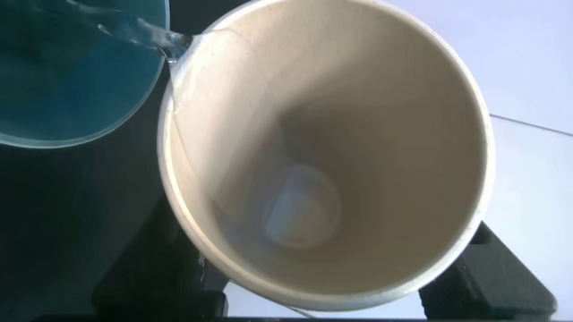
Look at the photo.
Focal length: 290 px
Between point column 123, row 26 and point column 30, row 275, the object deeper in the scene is point column 30, row 275.
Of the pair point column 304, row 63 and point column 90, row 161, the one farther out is point column 90, row 161.
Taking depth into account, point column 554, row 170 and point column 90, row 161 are 22 inches apart.
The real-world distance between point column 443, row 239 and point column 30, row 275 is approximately 10 inches.
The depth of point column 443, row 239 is 3 inches.
